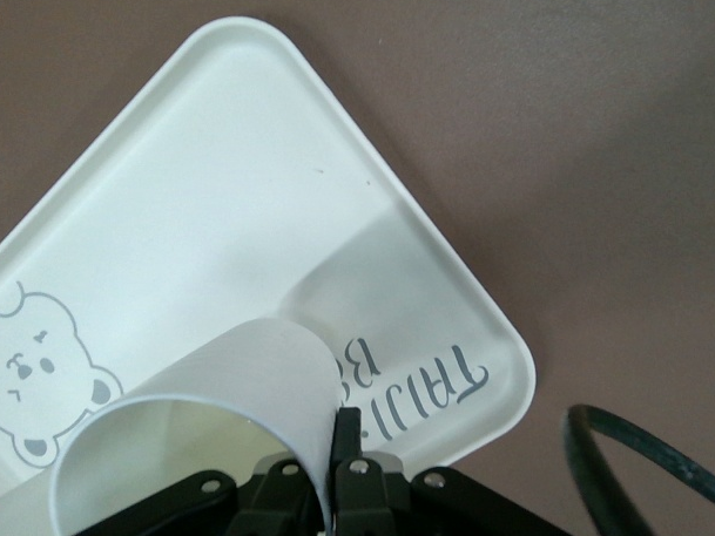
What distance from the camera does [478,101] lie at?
190 mm

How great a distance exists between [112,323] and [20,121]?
0.11m

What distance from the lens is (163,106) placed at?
20.8cm

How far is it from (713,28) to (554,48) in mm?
57

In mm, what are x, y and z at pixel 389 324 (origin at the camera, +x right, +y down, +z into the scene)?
(15, 27, 215)

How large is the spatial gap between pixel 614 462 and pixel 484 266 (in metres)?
0.11

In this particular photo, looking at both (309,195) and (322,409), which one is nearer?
(322,409)

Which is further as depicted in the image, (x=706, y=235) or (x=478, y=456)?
(x=478, y=456)

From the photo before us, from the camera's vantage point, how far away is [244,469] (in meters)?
0.17

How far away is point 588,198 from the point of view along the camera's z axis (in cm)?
19.0

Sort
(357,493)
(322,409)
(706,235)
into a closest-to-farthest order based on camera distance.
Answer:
1. (357,493)
2. (322,409)
3. (706,235)

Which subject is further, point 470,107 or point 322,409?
point 470,107

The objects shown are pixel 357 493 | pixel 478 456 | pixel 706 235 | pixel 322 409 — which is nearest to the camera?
pixel 357 493

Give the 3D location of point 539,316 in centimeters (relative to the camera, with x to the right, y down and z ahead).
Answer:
(8.3, 2.2, 20.5)

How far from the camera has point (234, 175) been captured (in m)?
0.21

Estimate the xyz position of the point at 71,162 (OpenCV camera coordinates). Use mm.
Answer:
(-145, -53, 230)

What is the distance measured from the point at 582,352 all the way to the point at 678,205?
2.90 inches

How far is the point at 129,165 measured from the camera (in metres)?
0.22

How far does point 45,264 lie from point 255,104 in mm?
146

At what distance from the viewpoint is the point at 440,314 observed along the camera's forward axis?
210mm

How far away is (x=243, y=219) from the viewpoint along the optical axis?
217mm

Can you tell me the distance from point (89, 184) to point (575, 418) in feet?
0.80

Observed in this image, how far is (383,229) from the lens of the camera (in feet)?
0.68
